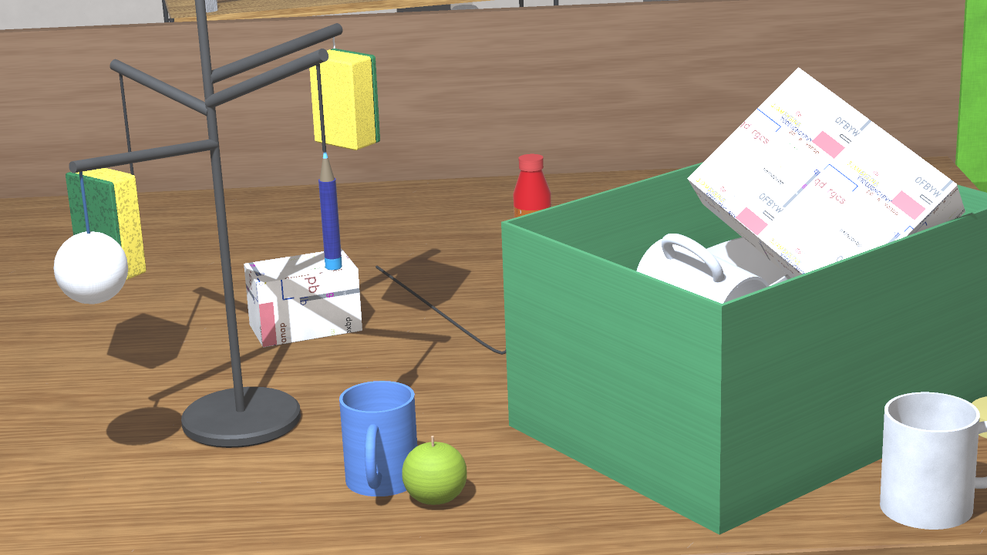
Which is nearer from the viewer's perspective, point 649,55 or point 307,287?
point 307,287

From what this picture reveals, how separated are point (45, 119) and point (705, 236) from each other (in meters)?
1.09

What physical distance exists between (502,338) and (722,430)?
512mm

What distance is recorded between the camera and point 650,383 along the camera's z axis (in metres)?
1.57

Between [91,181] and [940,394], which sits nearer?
[940,394]

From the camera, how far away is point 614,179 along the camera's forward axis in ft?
8.23

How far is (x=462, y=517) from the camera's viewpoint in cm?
159.0

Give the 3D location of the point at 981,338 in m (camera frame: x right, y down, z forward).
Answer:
(0.485, 0.061, 1.721)

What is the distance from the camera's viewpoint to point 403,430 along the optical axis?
1621mm

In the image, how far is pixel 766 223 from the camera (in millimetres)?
1676

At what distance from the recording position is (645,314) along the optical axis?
5.074 ft

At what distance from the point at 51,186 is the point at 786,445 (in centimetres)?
135.4

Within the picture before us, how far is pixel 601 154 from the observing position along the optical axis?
99.83 inches

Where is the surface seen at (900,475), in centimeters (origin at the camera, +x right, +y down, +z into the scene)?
(36.0, 17.6, 153.5)

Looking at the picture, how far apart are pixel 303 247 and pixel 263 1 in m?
0.95

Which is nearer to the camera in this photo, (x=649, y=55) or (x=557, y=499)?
(x=557, y=499)

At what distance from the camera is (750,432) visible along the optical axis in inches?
60.33

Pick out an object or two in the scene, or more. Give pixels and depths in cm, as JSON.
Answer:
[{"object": "sponge", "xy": [109, 211], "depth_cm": 176.6}, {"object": "ball", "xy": [90, 267], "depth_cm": 156.0}]
